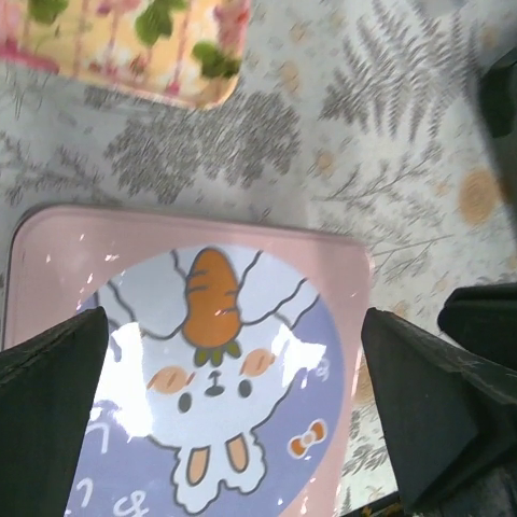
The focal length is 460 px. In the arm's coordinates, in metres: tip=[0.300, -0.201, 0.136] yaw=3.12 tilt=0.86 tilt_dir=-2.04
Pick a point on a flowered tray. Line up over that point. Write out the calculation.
Flowered tray: at (155, 49)
Going straight down, the gripper lands at: (171, 289)
Gap right in the picture ≈ 0.009 m, after correcting for the viewing angle (in raw pixels, the point is left of the landing spot)
Gap up in the picture ≈ 0.120 m
Picture right, in the arm's axes = (cos(yaw), sin(yaw)) = (cos(3.12), sin(3.12)) = (-1.000, 0.022)
Picture up, in the arm's axes = (-sin(yaw), cos(yaw)) = (-0.022, -1.000)
Move = gap right × picture right + gap up × picture up = 0.009 × (-1.000, 0.022) + 0.120 × (-0.022, -1.000) = (-0.012, -0.120) m
New position = tip + move = (0.300, -0.201) + (-0.012, -0.120) = (0.288, -0.321) m
Distance to move = √((-0.012)² + (-0.120)²) = 0.121 m
Lined up before the move (within 0.02 m)? 0.121 ≥ 0.02, so no
